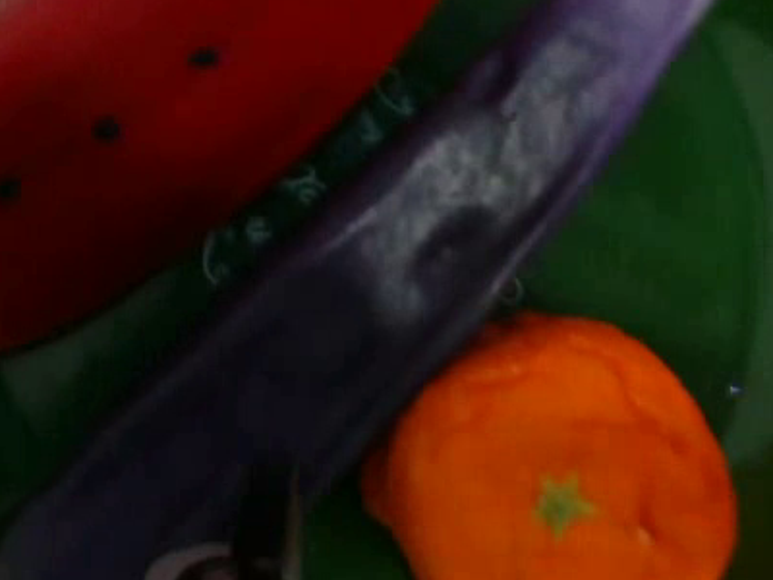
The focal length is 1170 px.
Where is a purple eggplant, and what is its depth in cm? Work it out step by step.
Location: (298, 370)
Endpoints: (327, 206), (469, 340)
Size in pixels = sqrt((469 - 327)^2 + (340 - 206)^2) = 195 px
True size ≈ 3.4 cm
Distance from the camera = focal length * true size / size in pixels = 1170 * 3.4 / 195 = 20.4 cm
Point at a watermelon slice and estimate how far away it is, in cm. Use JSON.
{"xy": [49, 151], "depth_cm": 17.6}
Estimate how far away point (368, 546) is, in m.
0.238
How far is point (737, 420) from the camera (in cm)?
23.4
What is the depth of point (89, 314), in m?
0.229
